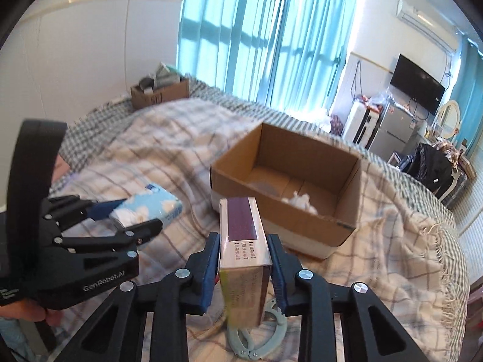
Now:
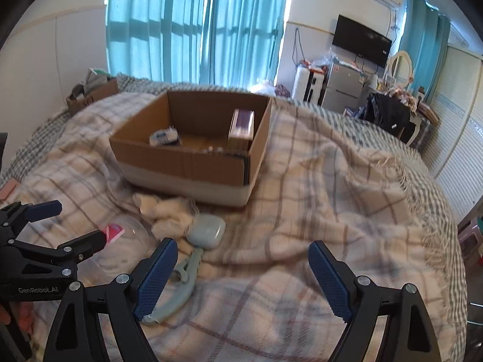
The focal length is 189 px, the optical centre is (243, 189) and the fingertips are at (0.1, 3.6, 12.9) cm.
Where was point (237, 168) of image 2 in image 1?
[342, 235]
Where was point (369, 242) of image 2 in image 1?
[410, 304]
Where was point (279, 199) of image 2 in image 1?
[350, 256]
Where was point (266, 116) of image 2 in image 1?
[357, 181]
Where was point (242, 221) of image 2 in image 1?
[319, 270]
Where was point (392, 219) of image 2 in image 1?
[426, 285]
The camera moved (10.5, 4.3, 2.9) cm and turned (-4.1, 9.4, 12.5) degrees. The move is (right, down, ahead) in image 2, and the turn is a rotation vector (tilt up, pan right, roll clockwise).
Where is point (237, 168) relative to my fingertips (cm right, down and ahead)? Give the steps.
Match in image 1: (342, 235)
Lens distortion: too large to triangulate
Depth by eye ≈ 20.6 cm
Right of the camera = (x - centre x) · depth / focal length = (237 - 243) · 20.6 / 189 = -0.7 cm
Down from the camera = (y - centre y) · depth / focal length = (168 - 189) · 20.6 / 189 = -2.3 cm
From the fingertips = (right, down, depth) - fingertips = (-0.7, -2.3, 20.6) - (0.1, 3.6, 12.9) = (-0.8, -5.9, 7.7) cm
Between the fingers? no
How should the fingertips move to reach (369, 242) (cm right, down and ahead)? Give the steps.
Match in image 1: (410, 304)
Lens distortion: too large to triangulate
Depth by eye ≈ 17.4 cm
Right of the camera ≈ 14.3 cm
Down from the camera ≈ 6.1 cm
From the fingertips = (right, down, depth) - fingertips = (14.3, 6.1, 17.4) - (0.1, 3.6, 12.9) = (14.2, 2.5, 4.5) cm
Between the fingers? no
